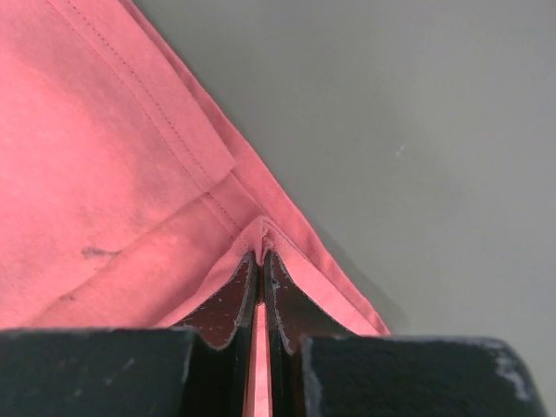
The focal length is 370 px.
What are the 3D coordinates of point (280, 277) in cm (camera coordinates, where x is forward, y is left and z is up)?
(11.4, -0.1, -2.2)

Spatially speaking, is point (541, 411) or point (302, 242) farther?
point (302, 242)

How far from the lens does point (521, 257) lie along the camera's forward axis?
17.2 centimetres

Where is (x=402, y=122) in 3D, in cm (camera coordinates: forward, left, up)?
(15.3, -5.2, 3.6)

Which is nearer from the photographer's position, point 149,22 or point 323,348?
point 323,348

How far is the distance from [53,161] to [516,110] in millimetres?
197

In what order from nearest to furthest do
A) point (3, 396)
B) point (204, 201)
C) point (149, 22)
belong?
1. point (3, 396)
2. point (149, 22)
3. point (204, 201)

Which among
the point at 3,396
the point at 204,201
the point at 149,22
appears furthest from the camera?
the point at 204,201

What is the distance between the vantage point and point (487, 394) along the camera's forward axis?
0.030 metres

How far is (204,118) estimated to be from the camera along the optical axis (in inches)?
6.04

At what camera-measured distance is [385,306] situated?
0.582ft

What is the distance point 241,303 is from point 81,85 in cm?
11.7

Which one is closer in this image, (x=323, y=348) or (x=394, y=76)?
(x=323, y=348)

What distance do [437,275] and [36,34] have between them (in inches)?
7.87

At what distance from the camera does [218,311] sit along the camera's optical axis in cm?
8.7

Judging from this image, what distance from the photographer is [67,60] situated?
144 mm

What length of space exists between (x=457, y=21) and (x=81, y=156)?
16.3cm

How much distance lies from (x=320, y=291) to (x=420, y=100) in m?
0.095

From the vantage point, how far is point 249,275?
115 mm

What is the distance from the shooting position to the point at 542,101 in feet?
0.500

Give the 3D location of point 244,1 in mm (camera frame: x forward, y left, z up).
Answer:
(139, 13, 79)

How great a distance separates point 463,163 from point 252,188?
9.2 centimetres

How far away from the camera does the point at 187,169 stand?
0.521 feet
